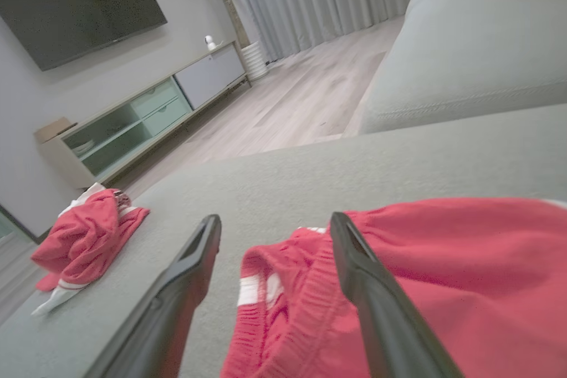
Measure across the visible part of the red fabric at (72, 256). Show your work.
Actual span ≈ 15.8 cm
Endpoints: (48, 290), (116, 198)
Span in pixels = sqrt((116 - 48)^2 + (290 - 198)^2) = 114 px
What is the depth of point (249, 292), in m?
0.18
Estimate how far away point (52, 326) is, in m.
0.31
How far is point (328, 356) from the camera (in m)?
0.11
